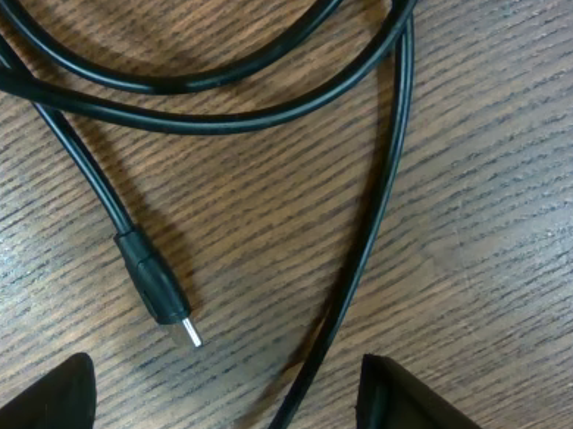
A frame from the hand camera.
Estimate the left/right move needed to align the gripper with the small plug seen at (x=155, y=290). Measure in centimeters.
left 1.7 centimeters
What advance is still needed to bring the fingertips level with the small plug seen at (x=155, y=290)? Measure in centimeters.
1.1 centimeters
